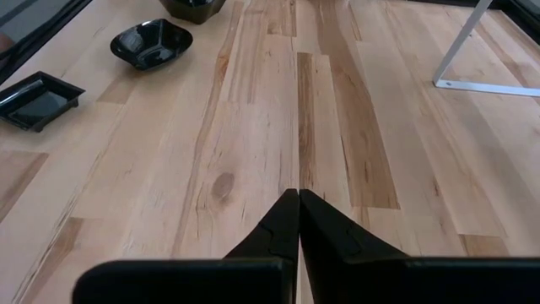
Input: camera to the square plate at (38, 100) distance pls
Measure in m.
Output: 0.270 meters
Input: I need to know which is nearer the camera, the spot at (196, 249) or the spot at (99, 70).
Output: The spot at (196, 249)
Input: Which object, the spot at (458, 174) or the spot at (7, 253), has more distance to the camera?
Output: The spot at (458, 174)
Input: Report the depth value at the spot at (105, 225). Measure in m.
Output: 0.204 meters
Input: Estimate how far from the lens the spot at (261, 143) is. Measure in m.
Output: 0.268 meters
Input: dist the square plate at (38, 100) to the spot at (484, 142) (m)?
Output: 0.470 meters
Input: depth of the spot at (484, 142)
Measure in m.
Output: 0.297 meters
